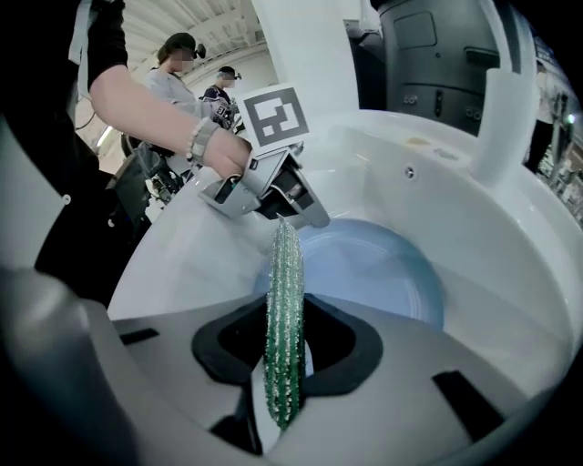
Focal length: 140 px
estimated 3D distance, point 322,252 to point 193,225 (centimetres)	19.4
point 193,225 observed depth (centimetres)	14.0
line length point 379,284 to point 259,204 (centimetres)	20.2
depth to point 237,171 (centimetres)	15.5
